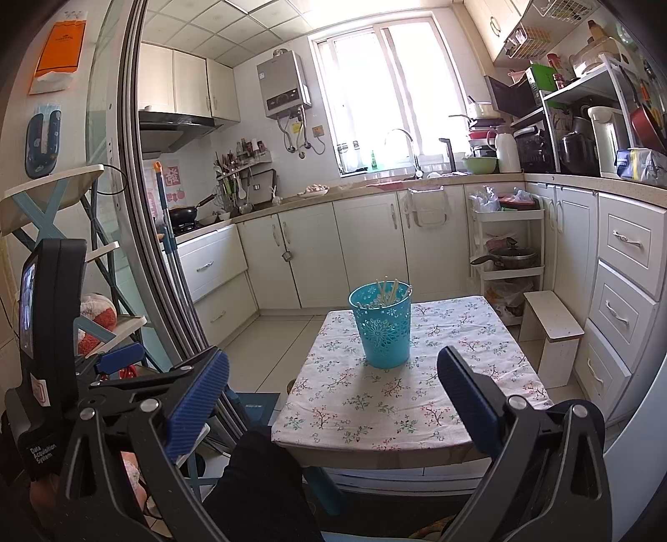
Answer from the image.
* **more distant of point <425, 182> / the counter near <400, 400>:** point <425, 182>
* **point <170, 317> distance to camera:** 53 cm
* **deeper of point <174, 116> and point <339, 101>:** point <339, 101>
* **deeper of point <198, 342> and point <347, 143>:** point <347, 143>
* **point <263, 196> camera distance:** 193 cm
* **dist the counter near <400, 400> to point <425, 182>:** 112 cm
